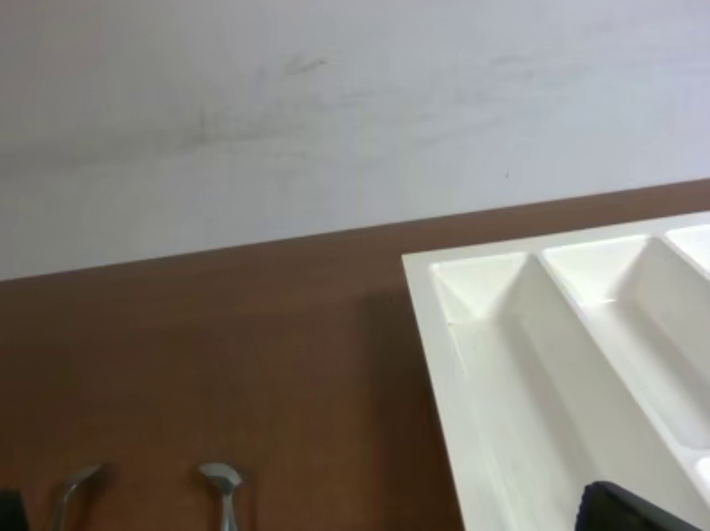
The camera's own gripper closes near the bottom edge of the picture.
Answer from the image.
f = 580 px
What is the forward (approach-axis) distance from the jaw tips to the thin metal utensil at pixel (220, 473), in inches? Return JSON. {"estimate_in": 7.4}
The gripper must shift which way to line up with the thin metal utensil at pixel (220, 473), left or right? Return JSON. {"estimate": "left"}
